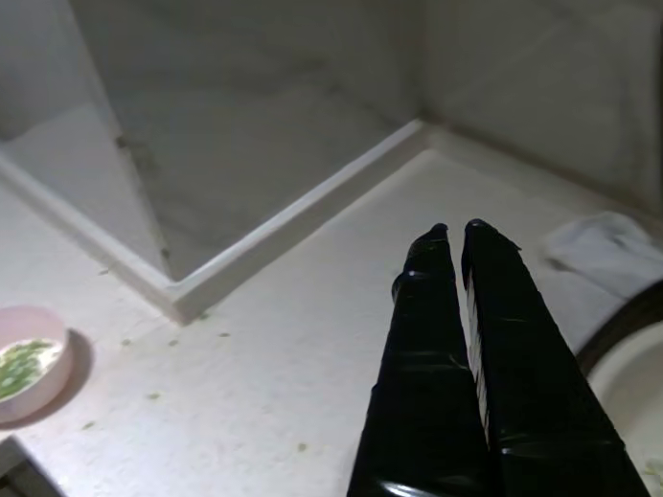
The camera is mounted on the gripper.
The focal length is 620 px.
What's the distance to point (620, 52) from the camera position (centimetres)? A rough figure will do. 59
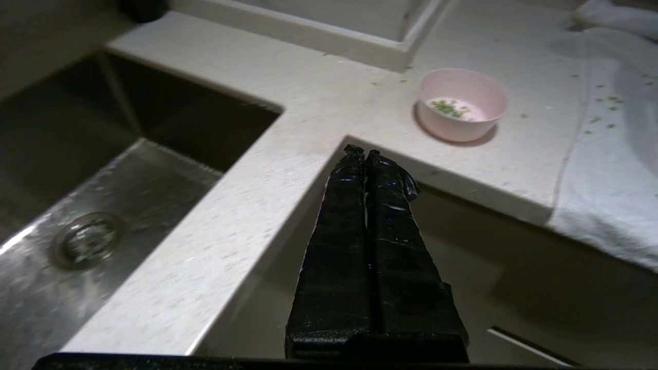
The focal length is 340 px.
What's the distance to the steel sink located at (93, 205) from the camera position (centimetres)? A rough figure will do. 58
